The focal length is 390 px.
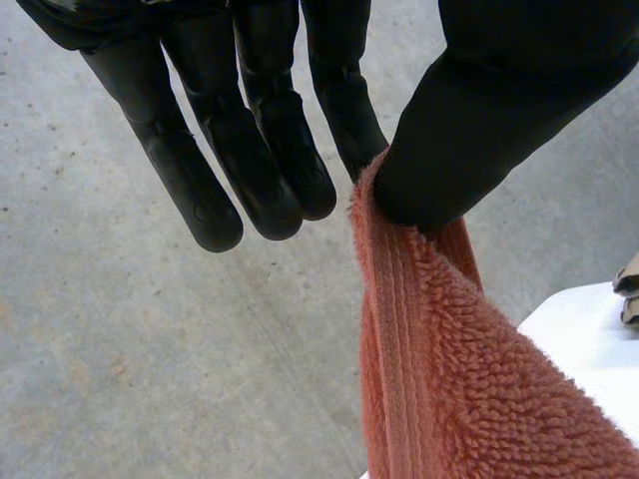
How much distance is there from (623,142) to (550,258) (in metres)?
0.551

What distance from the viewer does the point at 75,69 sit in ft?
2.515

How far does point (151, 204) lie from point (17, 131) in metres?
0.264

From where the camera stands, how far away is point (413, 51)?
3.334ft

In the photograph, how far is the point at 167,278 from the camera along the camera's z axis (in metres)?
0.715

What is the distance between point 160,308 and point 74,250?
178 mm

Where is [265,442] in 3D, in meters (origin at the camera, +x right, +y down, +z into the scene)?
(-0.099, 0.356, 0.694)

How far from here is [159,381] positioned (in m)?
0.668

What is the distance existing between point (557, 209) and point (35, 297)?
120.7 cm

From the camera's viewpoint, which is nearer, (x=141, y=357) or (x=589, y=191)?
(x=141, y=357)

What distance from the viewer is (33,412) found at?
60.5cm

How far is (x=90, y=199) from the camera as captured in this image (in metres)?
0.710

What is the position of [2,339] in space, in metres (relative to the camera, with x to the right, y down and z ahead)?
(-0.505, 0.154, 0.616)

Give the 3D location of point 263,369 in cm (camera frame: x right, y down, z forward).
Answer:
(-10.6, 23.5, 72.5)

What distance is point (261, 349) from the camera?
733 mm

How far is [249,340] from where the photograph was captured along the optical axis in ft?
2.398

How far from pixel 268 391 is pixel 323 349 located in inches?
5.18

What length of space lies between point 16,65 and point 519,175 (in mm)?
1163

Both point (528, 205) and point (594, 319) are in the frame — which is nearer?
point (594, 319)

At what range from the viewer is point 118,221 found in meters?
0.715

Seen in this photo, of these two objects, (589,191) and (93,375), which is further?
(589,191)
